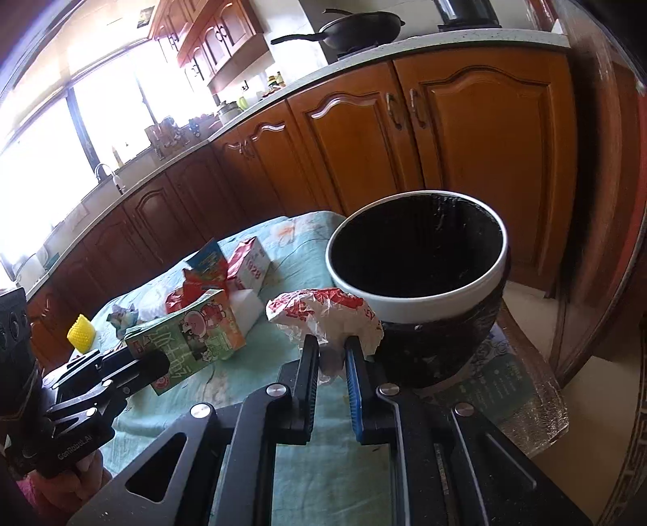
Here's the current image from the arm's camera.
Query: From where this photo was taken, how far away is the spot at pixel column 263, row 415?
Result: 64 mm from the camera.
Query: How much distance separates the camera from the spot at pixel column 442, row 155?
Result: The depth is 551 mm.
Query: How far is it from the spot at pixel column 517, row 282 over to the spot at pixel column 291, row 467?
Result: They're about 810 mm apart.
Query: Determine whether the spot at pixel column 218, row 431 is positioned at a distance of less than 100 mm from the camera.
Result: yep
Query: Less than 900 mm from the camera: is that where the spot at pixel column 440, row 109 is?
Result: yep
